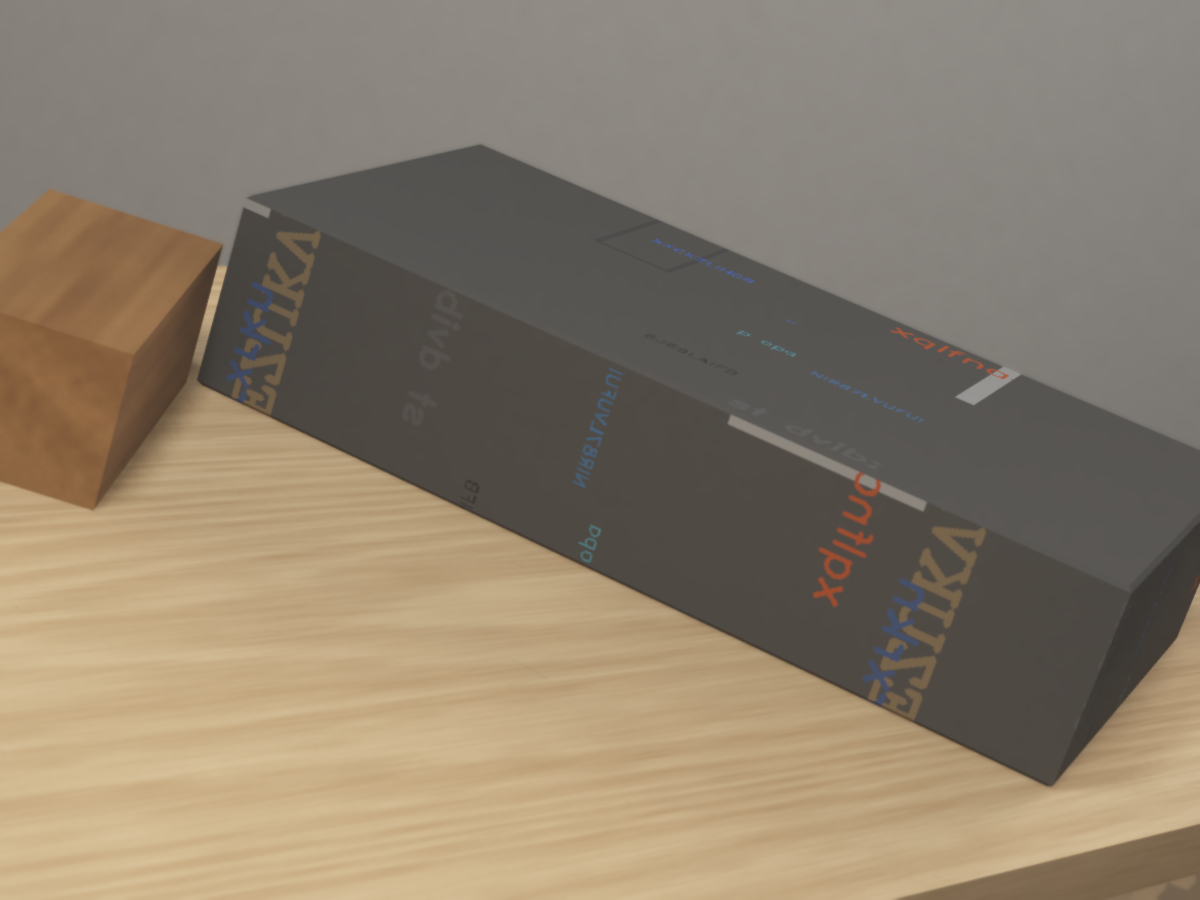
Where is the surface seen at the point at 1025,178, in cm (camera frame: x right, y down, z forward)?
(69.1, -44.1, 443.2)

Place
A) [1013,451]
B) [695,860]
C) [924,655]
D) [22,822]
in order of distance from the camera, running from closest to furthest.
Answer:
[22,822] < [695,860] < [924,655] < [1013,451]

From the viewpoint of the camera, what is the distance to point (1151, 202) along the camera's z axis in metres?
4.555

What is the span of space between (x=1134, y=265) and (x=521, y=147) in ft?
3.822

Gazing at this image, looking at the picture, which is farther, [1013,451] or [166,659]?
[1013,451]

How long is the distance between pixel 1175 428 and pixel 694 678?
14.712 feet

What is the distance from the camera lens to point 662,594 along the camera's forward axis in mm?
446

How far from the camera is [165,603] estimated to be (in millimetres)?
393

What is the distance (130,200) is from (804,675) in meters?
3.495

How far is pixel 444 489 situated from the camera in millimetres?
459

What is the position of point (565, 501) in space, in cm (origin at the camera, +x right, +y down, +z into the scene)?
(-0.6, 0.8, 45.0)

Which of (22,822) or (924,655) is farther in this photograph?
(924,655)

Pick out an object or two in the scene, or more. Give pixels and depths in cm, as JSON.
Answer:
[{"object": "box", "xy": [723, 442], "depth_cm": 43.6}]

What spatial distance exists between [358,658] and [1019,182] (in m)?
4.125

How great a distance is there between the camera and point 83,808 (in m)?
0.334

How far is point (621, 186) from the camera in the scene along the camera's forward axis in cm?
414.3

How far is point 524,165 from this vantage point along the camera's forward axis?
536mm

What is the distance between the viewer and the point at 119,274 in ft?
1.431
